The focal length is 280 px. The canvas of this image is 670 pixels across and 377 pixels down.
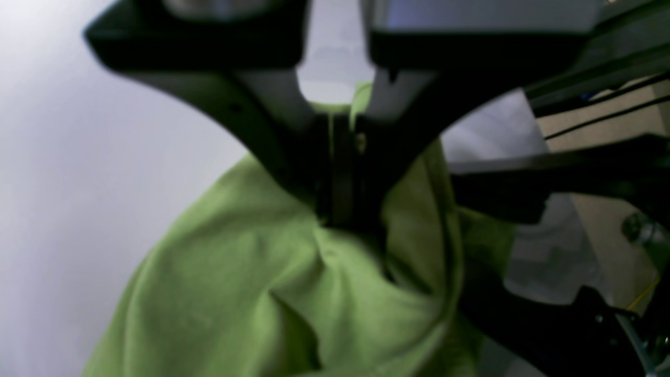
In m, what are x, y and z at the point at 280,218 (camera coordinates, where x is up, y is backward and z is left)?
(-0.015, -0.138, 0.027)

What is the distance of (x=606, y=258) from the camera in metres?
1.130

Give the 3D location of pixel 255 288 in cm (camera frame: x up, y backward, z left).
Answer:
(-4.6, -12.8, 3.7)

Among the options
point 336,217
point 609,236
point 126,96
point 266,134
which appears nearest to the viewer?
point 266,134

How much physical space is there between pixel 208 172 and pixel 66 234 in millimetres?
68

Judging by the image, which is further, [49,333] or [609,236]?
[609,236]

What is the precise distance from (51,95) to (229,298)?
12.7 cm

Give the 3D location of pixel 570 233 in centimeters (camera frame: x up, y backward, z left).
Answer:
(-3.3, -20.7, -17.0)

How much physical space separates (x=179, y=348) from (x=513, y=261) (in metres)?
0.202

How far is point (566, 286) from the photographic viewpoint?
0.206 m

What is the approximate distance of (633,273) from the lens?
3.825 ft

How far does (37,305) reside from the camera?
12.9 cm

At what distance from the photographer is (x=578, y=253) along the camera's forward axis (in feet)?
0.684

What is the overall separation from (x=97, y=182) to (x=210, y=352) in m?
0.096

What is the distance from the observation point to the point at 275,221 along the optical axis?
137 mm

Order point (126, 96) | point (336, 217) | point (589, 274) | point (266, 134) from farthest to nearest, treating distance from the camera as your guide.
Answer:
1. point (589, 274)
2. point (126, 96)
3. point (336, 217)
4. point (266, 134)

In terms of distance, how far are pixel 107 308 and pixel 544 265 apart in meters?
0.265

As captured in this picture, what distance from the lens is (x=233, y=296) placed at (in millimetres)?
127

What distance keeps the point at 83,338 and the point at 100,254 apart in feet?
0.135

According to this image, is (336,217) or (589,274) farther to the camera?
(589,274)

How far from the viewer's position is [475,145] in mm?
188

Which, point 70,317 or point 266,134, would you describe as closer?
point 266,134

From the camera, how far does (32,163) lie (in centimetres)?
12.9
